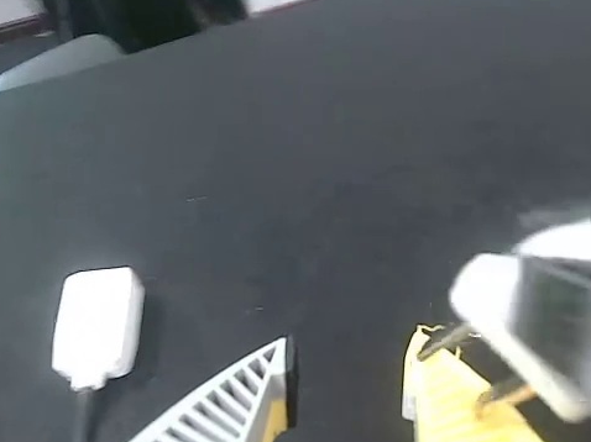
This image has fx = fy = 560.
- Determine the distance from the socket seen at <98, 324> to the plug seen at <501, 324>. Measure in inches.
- About 8.4 inches apart.
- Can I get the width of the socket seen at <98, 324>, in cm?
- The socket seen at <98, 324>: about 3.9 centimetres.
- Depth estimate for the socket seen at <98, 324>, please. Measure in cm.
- Looks like 25.8 centimetres.
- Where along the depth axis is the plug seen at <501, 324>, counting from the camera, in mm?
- 91 millimetres, roughly.
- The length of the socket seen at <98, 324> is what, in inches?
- Best guess, 2.3 inches.
